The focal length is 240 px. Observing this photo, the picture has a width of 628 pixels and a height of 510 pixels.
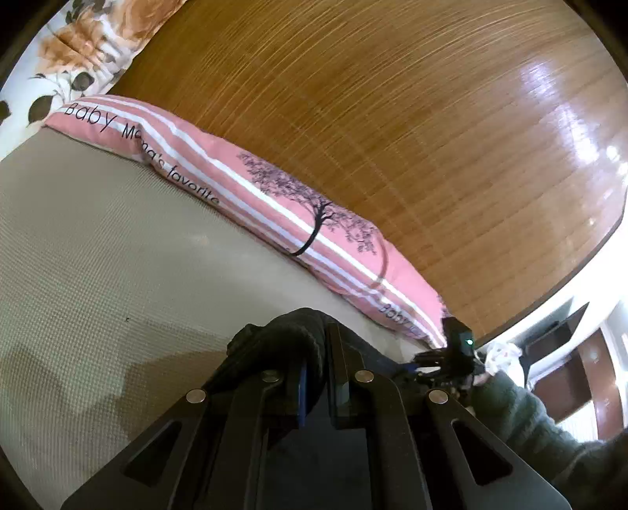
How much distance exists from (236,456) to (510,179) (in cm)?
66.3

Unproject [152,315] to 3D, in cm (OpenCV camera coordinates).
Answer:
(-13.6, 4.2, 16.7)

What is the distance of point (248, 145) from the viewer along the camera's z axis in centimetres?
39.4

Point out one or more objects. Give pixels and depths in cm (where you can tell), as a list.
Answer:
- beige woven bed cover (98,274)
- glossy wooden headboard (392,117): 35.5 cm
- dark charcoal fabric pants (290,334): 9.8 cm
- floral orange-and-white pillow (79,51)

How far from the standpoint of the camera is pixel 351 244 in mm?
349

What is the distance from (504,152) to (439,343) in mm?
521

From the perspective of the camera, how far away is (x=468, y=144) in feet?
1.225

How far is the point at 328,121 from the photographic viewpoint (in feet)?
1.203

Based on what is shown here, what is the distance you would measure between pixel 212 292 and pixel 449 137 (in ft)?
1.577

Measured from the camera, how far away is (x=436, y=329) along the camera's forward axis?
54.1 centimetres

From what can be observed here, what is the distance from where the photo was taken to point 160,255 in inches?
7.82

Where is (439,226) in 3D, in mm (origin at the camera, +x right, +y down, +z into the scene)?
(300, -95, 526)

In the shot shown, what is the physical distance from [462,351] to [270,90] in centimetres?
53.8

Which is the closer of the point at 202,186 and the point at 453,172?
the point at 202,186

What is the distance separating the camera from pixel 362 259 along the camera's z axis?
36.0 centimetres

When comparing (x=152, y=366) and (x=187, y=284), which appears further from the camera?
(x=187, y=284)

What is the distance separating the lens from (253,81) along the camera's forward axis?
0.997 ft

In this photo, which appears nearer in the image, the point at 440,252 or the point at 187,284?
the point at 187,284
